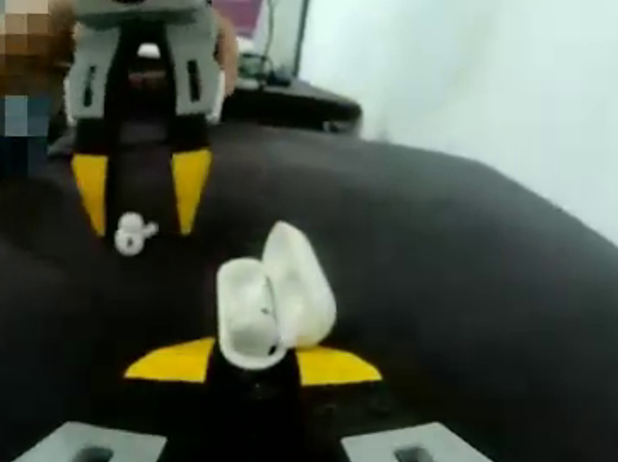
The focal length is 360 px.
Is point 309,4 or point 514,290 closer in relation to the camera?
point 514,290

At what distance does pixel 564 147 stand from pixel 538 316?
0.40 metres

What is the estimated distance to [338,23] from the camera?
1.46m

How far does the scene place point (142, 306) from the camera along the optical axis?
15.2cm

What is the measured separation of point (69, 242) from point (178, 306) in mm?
84

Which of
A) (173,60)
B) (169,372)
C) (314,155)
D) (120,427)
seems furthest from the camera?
(314,155)

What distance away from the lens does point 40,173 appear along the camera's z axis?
0.25m

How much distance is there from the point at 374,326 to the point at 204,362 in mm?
103

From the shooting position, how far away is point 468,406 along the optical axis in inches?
5.24

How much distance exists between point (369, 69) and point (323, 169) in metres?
0.93

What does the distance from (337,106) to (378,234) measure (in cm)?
103.2

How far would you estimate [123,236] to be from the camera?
7.02 inches

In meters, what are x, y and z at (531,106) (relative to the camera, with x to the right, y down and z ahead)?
(0.399, -0.196, 0.519)

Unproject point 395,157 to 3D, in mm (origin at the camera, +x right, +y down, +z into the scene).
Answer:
(134, -108, 535)

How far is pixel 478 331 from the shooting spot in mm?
182

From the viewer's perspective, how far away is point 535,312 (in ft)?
0.67

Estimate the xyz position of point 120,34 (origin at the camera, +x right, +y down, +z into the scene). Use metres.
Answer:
(-0.105, -0.110, 0.162)

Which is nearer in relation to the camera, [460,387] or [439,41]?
[460,387]

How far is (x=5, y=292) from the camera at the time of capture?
12.5 cm

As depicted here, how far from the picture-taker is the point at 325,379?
95 mm

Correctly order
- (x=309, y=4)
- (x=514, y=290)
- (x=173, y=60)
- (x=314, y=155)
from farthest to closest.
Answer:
(x=309, y=4) → (x=314, y=155) → (x=514, y=290) → (x=173, y=60)

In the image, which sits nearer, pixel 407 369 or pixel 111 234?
pixel 407 369

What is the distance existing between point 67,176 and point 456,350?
311mm
